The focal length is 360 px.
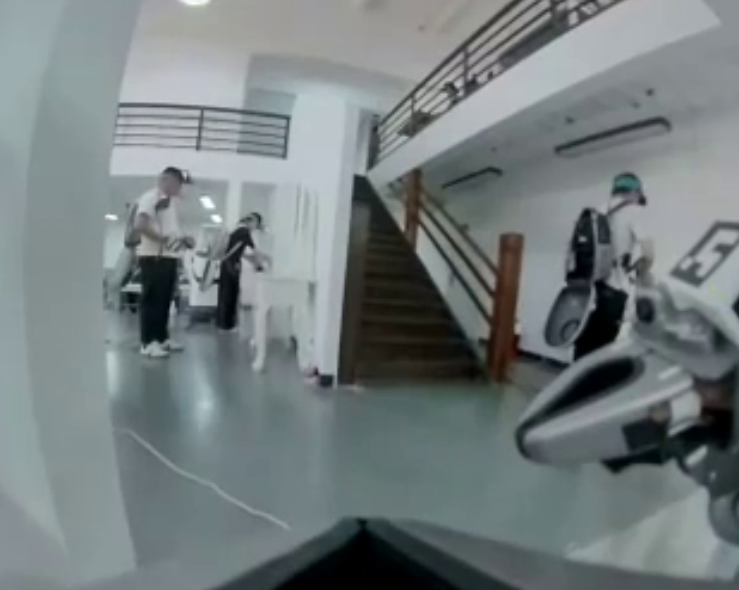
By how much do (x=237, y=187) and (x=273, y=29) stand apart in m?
2.95

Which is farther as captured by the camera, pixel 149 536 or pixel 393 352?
pixel 393 352

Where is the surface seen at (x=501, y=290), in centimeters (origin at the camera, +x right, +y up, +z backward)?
(115.8, 5.6, -312.1)

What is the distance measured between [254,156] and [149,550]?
612.0 centimetres

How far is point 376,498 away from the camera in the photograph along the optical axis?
121.8cm

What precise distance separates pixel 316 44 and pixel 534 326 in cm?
590.9

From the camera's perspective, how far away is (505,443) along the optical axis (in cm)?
182.4

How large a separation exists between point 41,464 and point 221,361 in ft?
9.01

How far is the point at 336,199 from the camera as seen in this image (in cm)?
257.2

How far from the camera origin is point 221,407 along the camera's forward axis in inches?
75.59

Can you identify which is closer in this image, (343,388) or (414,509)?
(414,509)

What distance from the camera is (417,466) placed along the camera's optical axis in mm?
1490

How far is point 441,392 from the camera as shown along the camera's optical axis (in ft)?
8.60

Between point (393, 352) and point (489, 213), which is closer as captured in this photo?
point (393, 352)

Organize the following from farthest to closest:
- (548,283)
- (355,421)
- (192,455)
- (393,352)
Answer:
(548,283) → (393,352) → (355,421) → (192,455)

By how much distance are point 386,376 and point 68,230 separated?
8.544ft

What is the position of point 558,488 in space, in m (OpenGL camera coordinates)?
(0.850, -0.829, -1.360)

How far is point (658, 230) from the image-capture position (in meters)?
2.89

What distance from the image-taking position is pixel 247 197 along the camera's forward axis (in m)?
5.94

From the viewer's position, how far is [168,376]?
2.38m

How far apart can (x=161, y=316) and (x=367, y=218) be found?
2097 millimetres

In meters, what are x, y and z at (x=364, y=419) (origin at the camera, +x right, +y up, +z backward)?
(-0.022, -0.712, -1.981)

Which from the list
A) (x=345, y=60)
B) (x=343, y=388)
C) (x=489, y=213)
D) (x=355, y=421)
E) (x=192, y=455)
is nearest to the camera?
(x=192, y=455)
